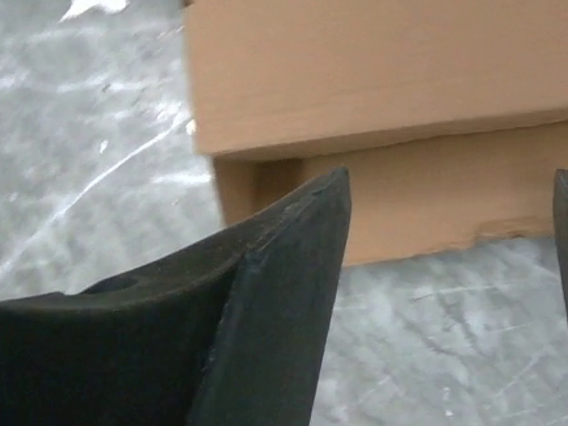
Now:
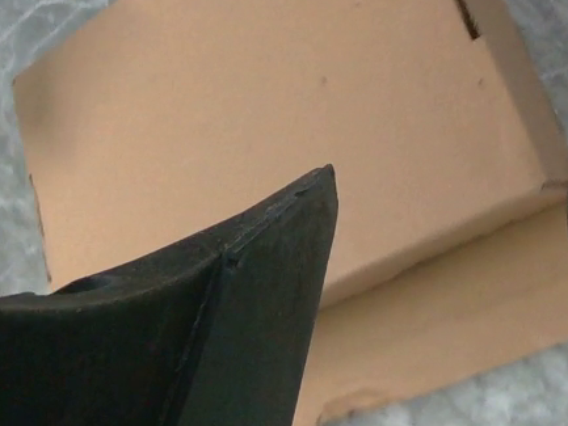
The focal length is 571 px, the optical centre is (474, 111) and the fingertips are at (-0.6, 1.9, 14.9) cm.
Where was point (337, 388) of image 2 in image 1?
[494, 213]
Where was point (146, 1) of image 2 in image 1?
out of view
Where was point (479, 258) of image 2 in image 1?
out of view
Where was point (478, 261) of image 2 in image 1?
out of view
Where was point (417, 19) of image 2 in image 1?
out of view
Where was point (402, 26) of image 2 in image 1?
out of view
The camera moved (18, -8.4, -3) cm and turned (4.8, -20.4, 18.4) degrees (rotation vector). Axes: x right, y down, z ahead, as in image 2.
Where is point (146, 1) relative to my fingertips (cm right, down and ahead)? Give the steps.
Match in image 1: out of view, so can't triangulate
Depth ≈ 28.5 cm
Right of the camera ≈ -16.6 cm
Down from the camera ≈ -5.5 cm
From the fingertips = (right, down, depth) − fingertips = (-16.6, -5.5, 28.5) − (-0.6, 1.9, 14.9) = (-16.0, -7.4, 13.6) cm
Between the fingers? no
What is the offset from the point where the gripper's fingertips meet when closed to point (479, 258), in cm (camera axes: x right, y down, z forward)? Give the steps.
Match in image 1: out of view, so can't triangulate
Depth ≈ 25.7 cm
Right of the camera = (x − centre x) × depth ÷ focal length = (479 − 474) × 25.7 ÷ 571 = 0.2 cm
Down from the camera = (y − centre y) × depth ÷ focal length = (258 − 111) × 25.7 ÷ 571 = 6.6 cm
From the fingertips = (right, down, depth) − fingertips = (0.2, 6.6, 25.7) − (-0.6, 1.9, 14.9) = (0.8, 4.7, 10.8) cm
Between the fingers? no
